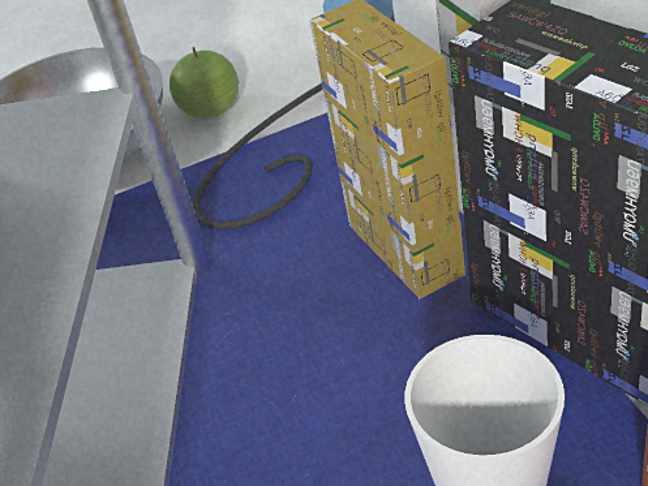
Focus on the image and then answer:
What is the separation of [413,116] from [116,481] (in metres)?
0.288

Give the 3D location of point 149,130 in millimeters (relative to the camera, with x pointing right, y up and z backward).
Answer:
(-117, 75, -635)

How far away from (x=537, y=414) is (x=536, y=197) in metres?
0.121

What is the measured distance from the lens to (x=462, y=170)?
0.578 metres

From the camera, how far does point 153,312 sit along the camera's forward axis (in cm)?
69.1

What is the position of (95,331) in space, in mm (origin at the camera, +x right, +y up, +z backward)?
(-164, -64, -686)

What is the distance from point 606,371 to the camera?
585mm

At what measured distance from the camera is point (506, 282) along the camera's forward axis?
611 millimetres

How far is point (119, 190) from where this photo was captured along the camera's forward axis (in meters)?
0.826

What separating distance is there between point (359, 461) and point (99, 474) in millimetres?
162

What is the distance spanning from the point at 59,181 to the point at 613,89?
312 millimetres

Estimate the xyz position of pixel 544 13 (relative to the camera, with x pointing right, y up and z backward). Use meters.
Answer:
(0.121, 0.126, -0.525)

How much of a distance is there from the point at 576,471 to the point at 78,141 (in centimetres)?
35.6

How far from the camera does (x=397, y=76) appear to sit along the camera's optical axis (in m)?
0.550

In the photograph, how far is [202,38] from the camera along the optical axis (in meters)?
1.000

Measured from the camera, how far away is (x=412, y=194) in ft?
1.994

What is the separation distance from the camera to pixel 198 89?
2.773 feet
